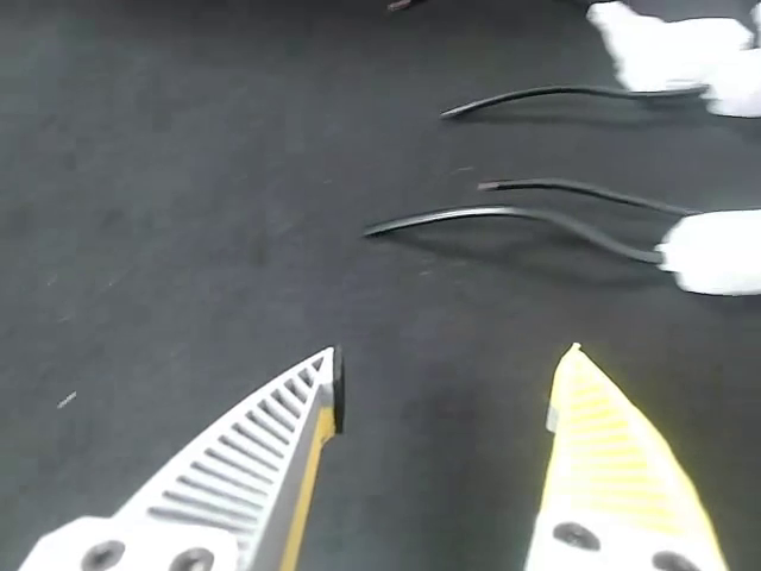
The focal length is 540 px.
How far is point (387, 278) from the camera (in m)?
0.221
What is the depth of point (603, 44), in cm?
29.5
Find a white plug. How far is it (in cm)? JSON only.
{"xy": [714, 252], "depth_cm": 21.2}
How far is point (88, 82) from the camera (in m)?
0.266
